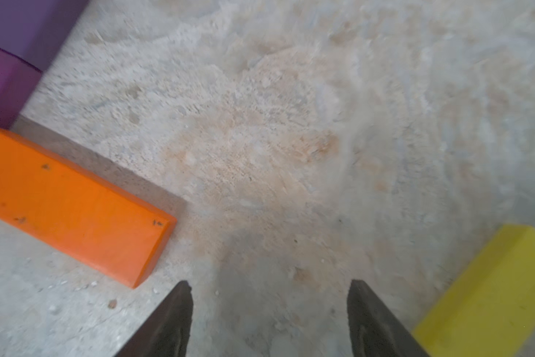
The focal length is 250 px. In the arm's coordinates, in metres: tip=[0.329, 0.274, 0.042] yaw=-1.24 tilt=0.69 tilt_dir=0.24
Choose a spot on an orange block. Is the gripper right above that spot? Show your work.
Orange block: pixel (59, 203)
Going straight down, the gripper lands at: (266, 273)
Error right in the image: about -0.092 m
Error up in the image: about 0.031 m
Image right, in the arm's axes = (cos(yaw), sin(yaw)) = (cos(-1.24), sin(-1.24)) = (0.325, -0.946)
Image up, in the arm's axes = (-sin(yaw), cos(yaw)) = (0.946, 0.325)
Move = error right * image right + error up * image up = -0.092 * (0.325, -0.946) + 0.031 * (0.946, 0.325) = (-0.001, 0.097) m
Goal = tip + move = (0.329, 0.274) + (-0.001, 0.097) = (0.328, 0.371) m
Distance to move = sqrt((-0.001)^2 + 0.097^2) = 0.097 m
Lined up (within 0.02 m)? 0.097 >= 0.02, so no
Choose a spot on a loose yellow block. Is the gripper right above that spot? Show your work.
Loose yellow block: pixel (495, 290)
Going straight down, the gripper lands at: (266, 273)
Error right in the image: about 0.107 m
Error up in the image: about -0.005 m
Image right, in the arm's axes = (cos(yaw), sin(yaw)) = (cos(-1.24), sin(-1.24)) = (0.325, -0.946)
Image up, in the arm's axes = (-sin(yaw), cos(yaw)) = (0.946, 0.325)
Move = error right * image right + error up * image up = 0.107 * (0.325, -0.946) + (-0.005) * (0.946, 0.325) = (0.030, -0.103) m
Goal = tip + move = (0.329, 0.274) + (0.030, -0.103) = (0.359, 0.171) m
Distance to move = sqrt(0.030^2 + (-0.103)^2) = 0.107 m
Lined up (within 0.02 m)? 0.107 >= 0.02, so no
